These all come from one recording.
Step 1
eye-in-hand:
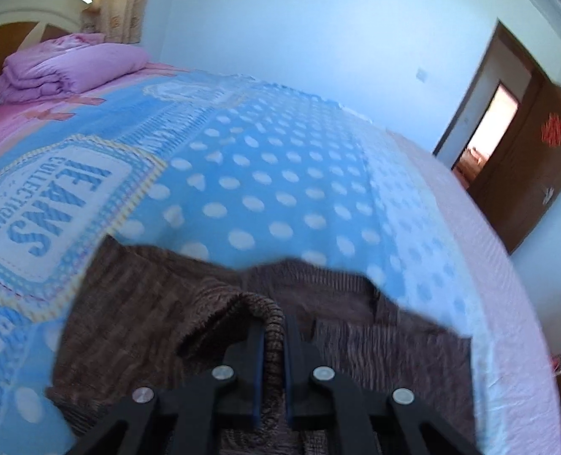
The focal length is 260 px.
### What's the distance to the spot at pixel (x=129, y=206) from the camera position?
27.9 centimetres

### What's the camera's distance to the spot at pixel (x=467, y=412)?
18.6 centimetres

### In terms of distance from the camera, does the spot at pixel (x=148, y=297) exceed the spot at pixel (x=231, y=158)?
nope

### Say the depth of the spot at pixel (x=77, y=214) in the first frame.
24.3 centimetres

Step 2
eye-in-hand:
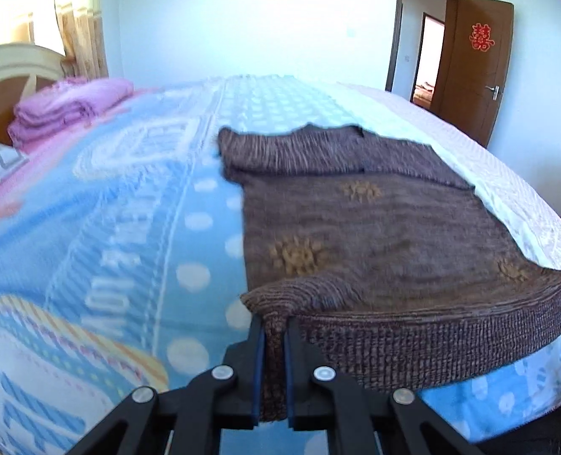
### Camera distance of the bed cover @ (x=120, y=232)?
24.6 centimetres

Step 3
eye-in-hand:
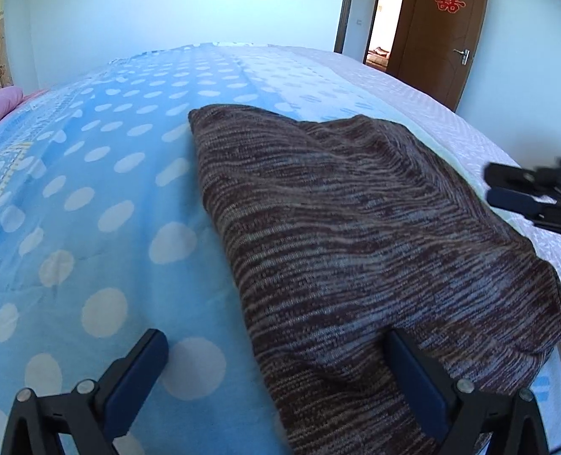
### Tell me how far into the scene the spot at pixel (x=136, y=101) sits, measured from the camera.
32.1 centimetres

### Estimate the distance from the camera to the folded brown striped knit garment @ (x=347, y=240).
11.0 centimetres

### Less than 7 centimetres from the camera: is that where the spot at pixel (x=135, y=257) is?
nope

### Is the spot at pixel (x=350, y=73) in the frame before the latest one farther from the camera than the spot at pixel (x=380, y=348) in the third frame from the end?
yep

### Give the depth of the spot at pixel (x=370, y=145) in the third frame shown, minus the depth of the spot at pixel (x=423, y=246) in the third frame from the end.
-21.9 centimetres

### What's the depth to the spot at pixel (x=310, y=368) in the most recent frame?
8.0 centimetres

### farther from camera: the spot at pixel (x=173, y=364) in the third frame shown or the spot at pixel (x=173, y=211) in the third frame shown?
the spot at pixel (x=173, y=211) in the third frame shown

